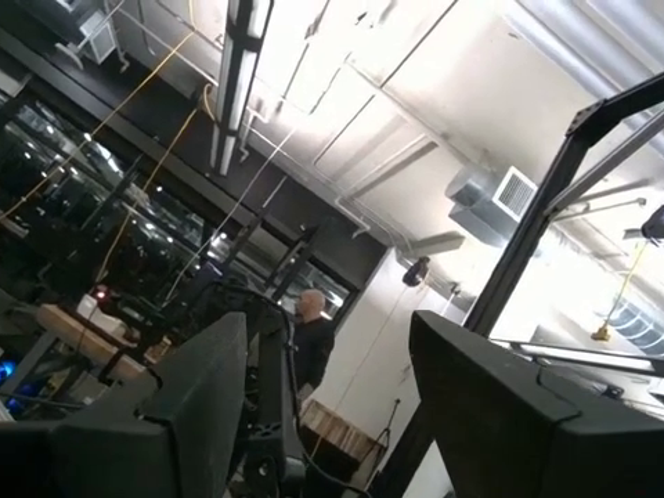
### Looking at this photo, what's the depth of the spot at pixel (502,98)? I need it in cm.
278.8

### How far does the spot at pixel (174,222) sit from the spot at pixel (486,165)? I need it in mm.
3296

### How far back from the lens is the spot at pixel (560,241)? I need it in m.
3.474

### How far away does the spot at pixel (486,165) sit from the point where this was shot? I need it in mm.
3331

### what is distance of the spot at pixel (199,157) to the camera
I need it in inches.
201.9

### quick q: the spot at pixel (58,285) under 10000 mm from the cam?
yes

